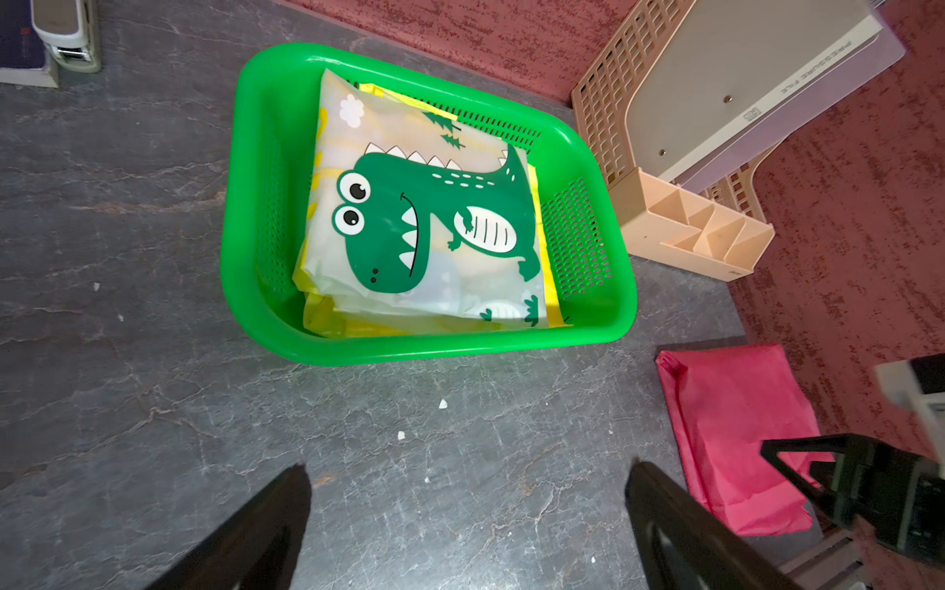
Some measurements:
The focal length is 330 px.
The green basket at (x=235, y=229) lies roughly 0.213 m from the fingertips.
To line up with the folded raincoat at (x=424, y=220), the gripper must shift left.
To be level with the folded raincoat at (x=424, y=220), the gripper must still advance 0.233 m.
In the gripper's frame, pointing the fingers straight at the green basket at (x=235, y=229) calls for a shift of 0.152 m left and 0.025 m up.
